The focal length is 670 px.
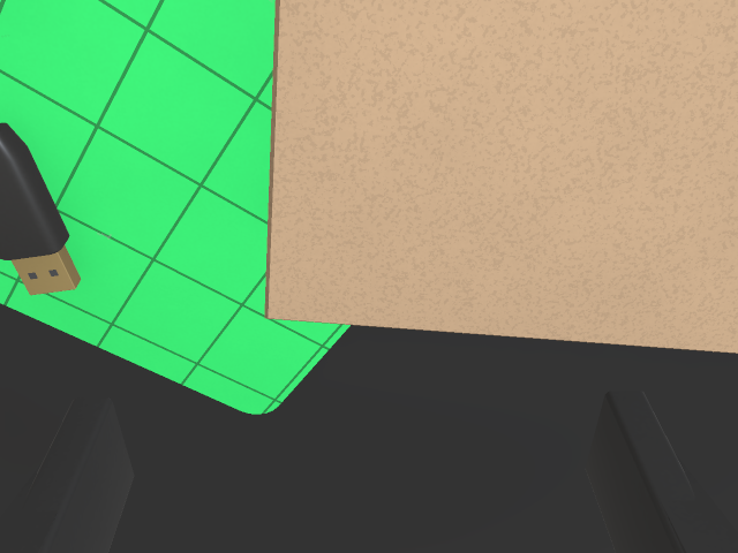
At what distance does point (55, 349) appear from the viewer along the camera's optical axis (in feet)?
0.61

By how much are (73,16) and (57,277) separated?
62 mm

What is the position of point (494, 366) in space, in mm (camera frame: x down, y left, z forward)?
(26, -36, 195)

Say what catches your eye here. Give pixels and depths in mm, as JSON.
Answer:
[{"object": "plug", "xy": [31, 221], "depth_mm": 152}]

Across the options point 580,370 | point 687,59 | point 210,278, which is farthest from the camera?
point 580,370

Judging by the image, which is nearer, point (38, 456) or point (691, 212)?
point (691, 212)

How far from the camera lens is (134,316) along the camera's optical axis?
0.592 ft

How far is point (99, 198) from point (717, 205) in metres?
0.13

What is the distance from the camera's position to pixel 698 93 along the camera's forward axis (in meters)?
0.11

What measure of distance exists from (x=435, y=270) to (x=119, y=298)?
91 mm

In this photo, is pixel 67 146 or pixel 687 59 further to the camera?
pixel 67 146

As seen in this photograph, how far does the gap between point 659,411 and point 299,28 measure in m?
0.16

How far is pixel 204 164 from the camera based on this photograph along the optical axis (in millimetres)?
155

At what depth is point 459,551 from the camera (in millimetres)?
248

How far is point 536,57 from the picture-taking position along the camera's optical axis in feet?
0.36

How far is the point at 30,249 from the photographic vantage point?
157 millimetres

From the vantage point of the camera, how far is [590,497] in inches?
9.10

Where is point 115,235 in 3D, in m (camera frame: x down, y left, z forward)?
(-0.010, 0.062, 0.166)
